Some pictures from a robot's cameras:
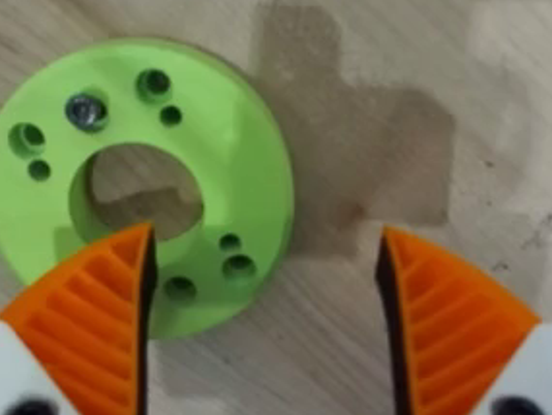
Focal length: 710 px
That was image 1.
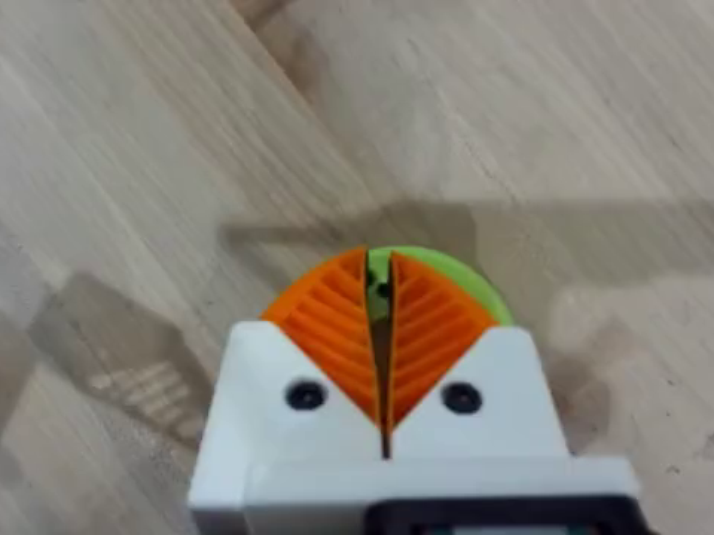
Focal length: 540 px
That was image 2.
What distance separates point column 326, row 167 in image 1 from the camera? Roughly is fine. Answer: approx. 22 centimeters
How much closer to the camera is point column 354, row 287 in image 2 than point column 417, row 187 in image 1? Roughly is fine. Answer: 4 centimeters
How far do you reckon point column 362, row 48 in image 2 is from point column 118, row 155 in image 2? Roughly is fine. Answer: approx. 11 centimeters
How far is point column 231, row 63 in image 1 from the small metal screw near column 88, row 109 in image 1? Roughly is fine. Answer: approx. 4 centimeters
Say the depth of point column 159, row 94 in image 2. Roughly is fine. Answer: approx. 23 centimeters
